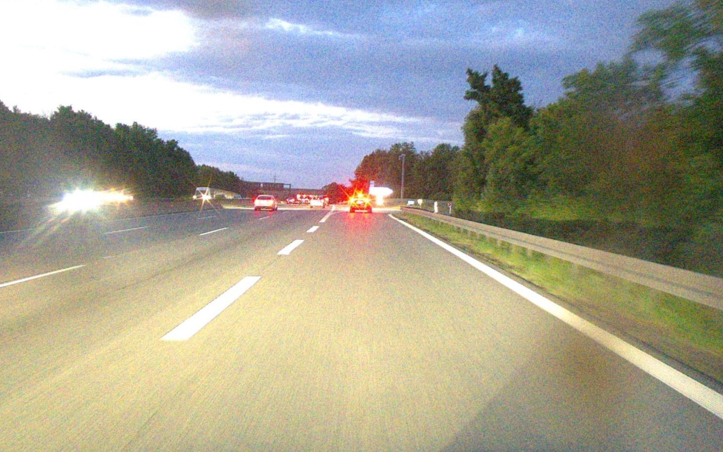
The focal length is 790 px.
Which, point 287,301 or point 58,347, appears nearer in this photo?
point 58,347

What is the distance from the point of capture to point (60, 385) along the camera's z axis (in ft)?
20.9

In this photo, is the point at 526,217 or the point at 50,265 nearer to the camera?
the point at 50,265

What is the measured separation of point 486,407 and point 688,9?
45.8 feet

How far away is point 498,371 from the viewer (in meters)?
6.85

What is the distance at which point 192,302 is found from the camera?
1120 centimetres

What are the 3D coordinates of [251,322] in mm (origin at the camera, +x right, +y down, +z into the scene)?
(-1300, 1092, 9439)

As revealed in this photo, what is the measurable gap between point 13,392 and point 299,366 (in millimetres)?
2342

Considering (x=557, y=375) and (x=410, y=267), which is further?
(x=410, y=267)

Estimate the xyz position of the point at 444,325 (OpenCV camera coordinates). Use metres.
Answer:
(0.97, 1.11, 9.25)

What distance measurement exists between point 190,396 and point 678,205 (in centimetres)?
1506

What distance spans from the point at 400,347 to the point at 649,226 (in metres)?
12.9

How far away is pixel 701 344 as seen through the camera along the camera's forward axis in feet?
27.0

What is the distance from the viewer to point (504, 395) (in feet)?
19.8

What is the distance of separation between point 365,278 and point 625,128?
21.4m

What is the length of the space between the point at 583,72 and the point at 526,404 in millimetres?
27070

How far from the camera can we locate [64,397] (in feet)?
19.8

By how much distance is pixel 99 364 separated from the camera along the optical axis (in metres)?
7.14

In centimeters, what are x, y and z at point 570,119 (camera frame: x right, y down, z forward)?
(819, -395, 3042)

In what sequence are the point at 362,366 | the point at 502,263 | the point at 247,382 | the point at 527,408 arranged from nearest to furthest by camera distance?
the point at 527,408 < the point at 247,382 < the point at 362,366 < the point at 502,263

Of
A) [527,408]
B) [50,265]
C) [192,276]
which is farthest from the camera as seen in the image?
[50,265]

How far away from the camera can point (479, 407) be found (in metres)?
5.73

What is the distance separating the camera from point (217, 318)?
9759 mm
